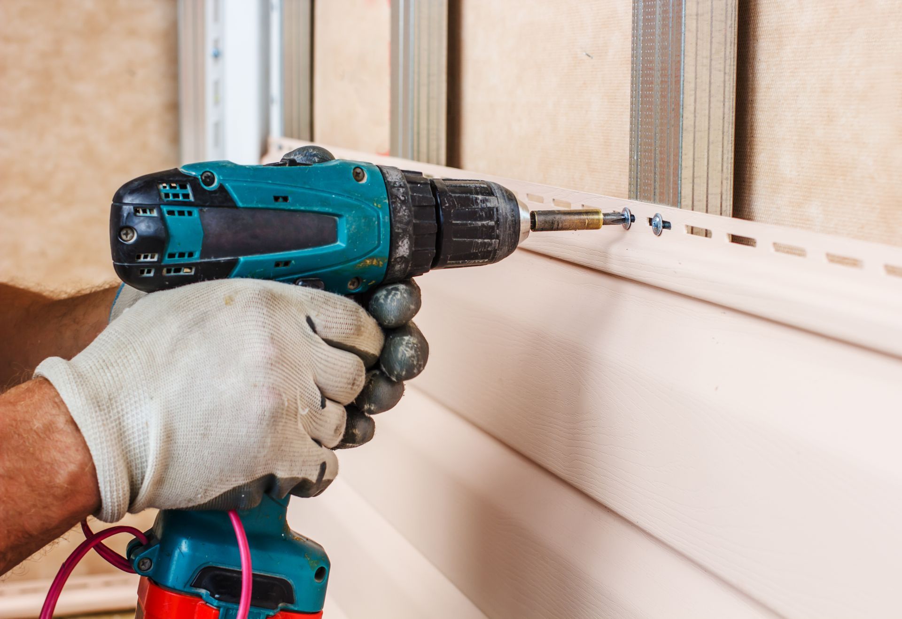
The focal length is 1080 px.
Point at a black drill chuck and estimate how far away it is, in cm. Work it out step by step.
Pixel: (449, 222)
Edges: (392, 224), (529, 222)
Size in pixels = √((529 - 392)² + (224 - 222)²) = 137 px
True size ≈ 5.6 cm
Distance from the camera = focal length × true size / size in pixels = 1080 × 5.6 / 137 = 44.1 cm
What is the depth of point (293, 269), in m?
0.422
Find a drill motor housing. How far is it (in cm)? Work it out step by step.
Pixel: (305, 222)
Edges: (110, 225), (525, 222)
Size in pixels = √((525 - 110)² + (225 - 222)²) = 415 px
True size ≈ 16.0 cm
Distance from the camera = focal length × true size / size in pixels = 1080 × 16.0 / 415 = 41.6 cm
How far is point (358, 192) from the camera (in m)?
0.425
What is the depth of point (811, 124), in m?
0.411
